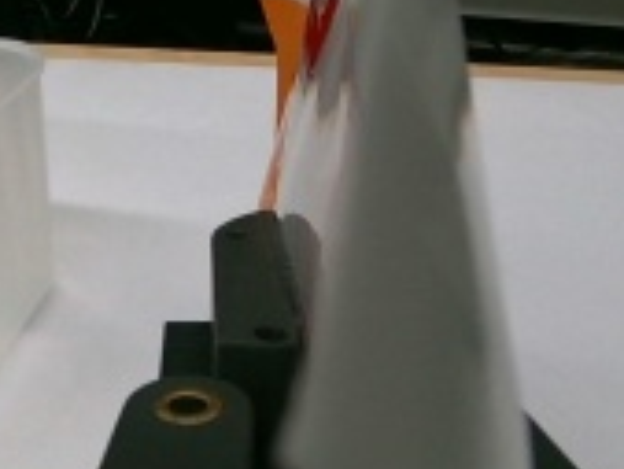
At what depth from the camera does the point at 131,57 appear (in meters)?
0.494

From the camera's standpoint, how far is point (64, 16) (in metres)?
1.858

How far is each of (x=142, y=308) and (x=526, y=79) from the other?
26.1 cm

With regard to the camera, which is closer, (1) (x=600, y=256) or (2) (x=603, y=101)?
(1) (x=600, y=256)

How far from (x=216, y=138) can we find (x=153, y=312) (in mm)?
130

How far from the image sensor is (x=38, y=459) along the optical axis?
0.235 metres

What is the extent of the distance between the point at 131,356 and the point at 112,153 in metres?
0.143

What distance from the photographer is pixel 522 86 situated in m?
0.441

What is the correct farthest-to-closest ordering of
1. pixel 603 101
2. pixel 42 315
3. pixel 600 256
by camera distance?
1. pixel 603 101
2. pixel 600 256
3. pixel 42 315

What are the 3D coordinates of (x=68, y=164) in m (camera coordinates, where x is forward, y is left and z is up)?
(0.375, 0.117, 0.034)

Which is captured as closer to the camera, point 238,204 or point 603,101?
point 238,204

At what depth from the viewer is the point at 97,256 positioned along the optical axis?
0.316 metres

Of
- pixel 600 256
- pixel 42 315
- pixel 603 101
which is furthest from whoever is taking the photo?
pixel 603 101

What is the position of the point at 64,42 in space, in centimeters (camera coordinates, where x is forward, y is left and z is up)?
(187.7, 59.5, 46.2)

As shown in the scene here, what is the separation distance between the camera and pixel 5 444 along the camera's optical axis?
238mm

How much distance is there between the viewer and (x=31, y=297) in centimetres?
27.4

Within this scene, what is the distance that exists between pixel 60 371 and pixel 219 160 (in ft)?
0.477

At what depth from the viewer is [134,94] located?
0.437m

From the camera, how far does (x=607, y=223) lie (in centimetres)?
34.0

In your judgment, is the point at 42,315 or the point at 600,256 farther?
the point at 600,256

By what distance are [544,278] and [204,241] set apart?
131 mm

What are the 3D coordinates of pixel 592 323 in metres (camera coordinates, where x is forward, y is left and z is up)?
(0.290, -0.095, -0.031)

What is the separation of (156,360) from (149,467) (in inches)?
8.39
